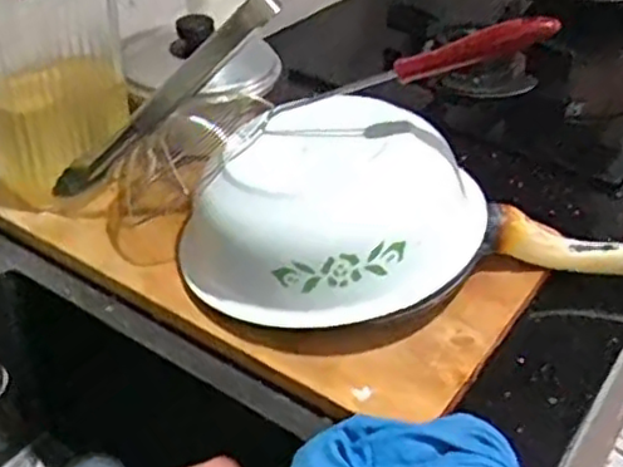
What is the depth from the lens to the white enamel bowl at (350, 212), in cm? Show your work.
Edge pixels: (184, 224), (488, 224)
True span across the view ≈ 25.6 cm
Span in pixels = 488 − 184 = 304 px
Focal length ≈ 800 px
Distance from the camera = focal length × true span ÷ span in pixels = 800 × 25.6 ÷ 304 = 67.4 cm
